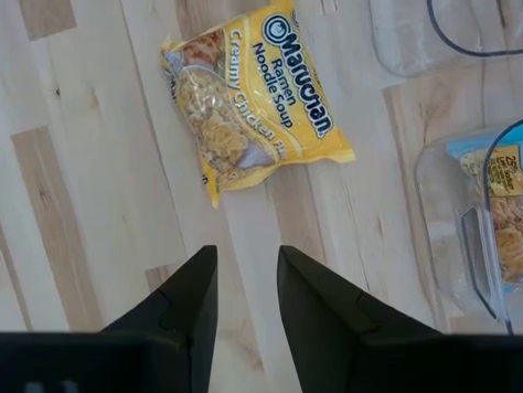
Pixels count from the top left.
To be level with the yellow packet, the gripper must still advance 19 centimeters.
Going by the hand-eye camera, the hand must shift toward the yellow packet up.
To bring the tool in line with the yellow packet, nudge it right.
